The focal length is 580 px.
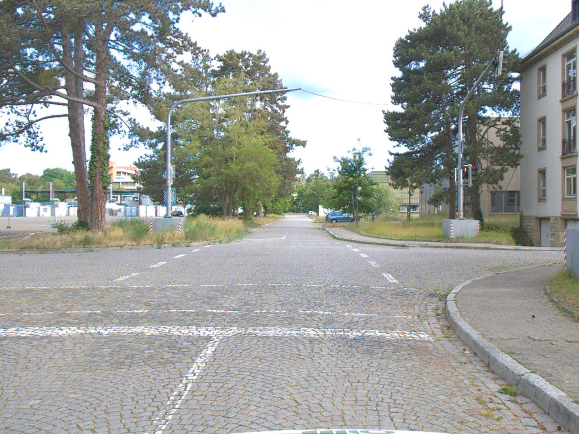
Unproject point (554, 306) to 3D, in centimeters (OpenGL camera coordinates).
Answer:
(405, -131, -876)

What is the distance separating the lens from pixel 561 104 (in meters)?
37.3

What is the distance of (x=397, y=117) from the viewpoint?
45.5 meters

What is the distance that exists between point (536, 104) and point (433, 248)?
23410 mm

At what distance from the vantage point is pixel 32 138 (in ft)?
107

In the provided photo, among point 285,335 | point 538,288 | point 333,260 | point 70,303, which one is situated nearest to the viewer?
point 285,335

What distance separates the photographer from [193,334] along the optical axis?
7429mm

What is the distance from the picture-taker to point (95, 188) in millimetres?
27747

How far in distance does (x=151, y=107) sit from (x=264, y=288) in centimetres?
2212

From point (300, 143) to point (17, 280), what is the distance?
190 feet

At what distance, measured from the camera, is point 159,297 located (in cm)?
1052

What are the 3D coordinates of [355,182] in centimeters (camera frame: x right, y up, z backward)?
(594, 294, -5273)

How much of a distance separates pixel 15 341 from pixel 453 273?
10.4 metres

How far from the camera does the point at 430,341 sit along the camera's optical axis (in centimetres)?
725

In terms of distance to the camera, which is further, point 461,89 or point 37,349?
point 461,89

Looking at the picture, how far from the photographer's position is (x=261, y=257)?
740 inches

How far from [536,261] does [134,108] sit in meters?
21.8

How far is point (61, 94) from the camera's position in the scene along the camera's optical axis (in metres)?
25.5

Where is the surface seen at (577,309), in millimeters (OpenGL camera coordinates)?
(4075, -1250, -8101)

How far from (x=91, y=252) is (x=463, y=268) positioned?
46.6ft

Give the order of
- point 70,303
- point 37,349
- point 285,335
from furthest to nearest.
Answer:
point 70,303 → point 285,335 → point 37,349

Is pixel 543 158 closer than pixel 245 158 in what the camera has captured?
Yes

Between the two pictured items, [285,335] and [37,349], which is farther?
[285,335]
